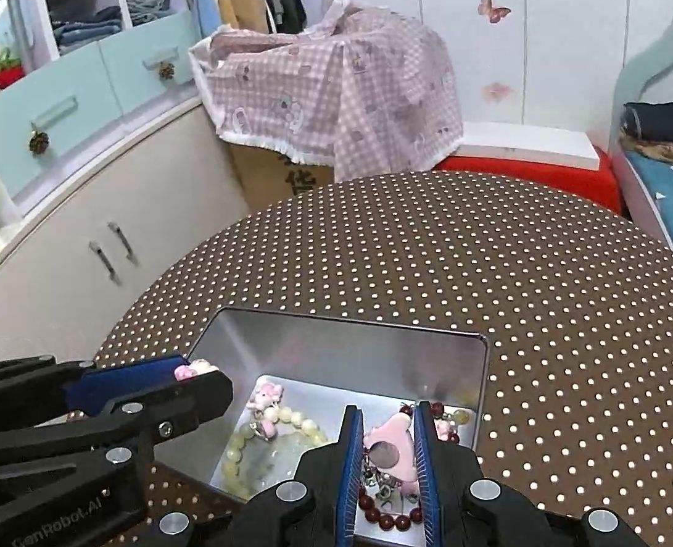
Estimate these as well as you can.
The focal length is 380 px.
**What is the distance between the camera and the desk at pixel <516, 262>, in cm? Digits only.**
28.4

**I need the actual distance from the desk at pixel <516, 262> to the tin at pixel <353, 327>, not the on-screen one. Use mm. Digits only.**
175

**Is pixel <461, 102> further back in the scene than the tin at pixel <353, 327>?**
yes

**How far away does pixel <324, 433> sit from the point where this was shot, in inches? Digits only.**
8.0

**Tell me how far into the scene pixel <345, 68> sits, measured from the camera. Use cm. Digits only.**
79.8

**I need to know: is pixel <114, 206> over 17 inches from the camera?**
yes

